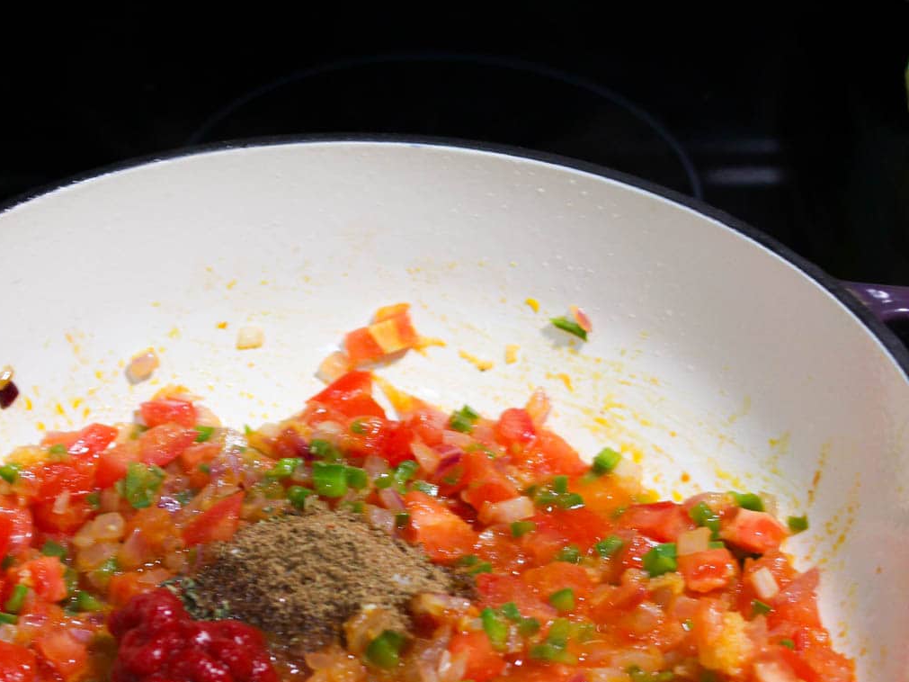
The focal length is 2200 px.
Question: Need to know how long the dark brown spice mound is before moving on. Reply in plain English.
Answer: Around 2.6 inches, longest side.

Question: Depth estimate for the dark brown spice mound, please. Reply in plain English.
Answer: 20.9 inches or so.

